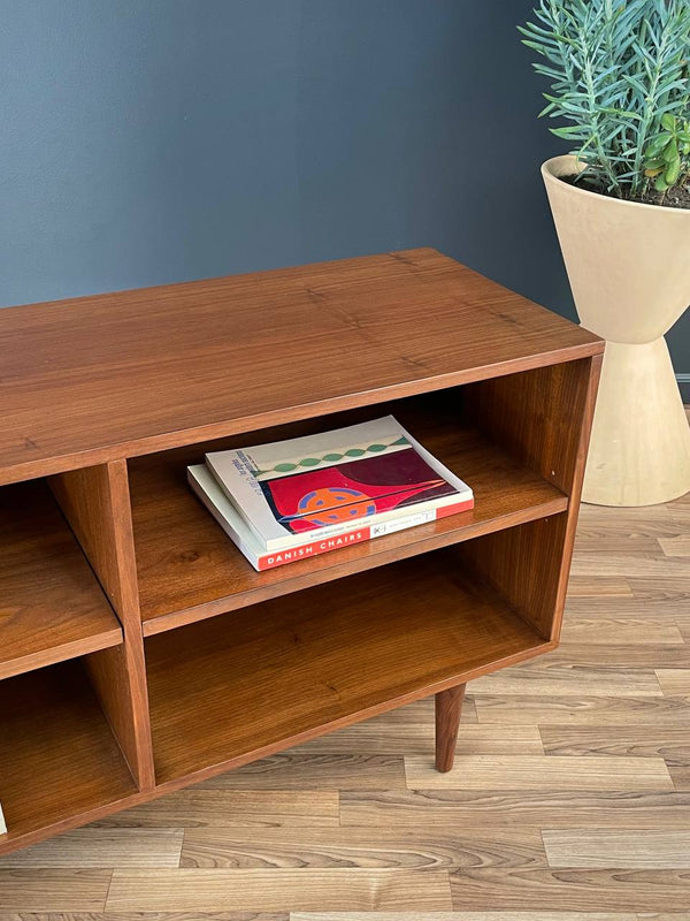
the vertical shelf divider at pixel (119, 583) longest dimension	1 foot
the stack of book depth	6 feet
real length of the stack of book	1 foot
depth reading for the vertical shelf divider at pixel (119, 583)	5 feet
